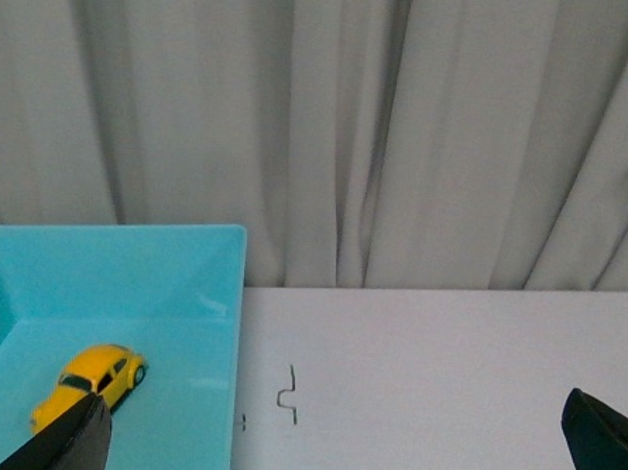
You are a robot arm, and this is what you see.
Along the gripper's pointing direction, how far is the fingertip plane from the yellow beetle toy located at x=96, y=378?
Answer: 0.239 m
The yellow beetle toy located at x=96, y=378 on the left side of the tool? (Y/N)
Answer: Y
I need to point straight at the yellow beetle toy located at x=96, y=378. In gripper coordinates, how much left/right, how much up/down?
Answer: left: 0.139 m, down: 0.196 m
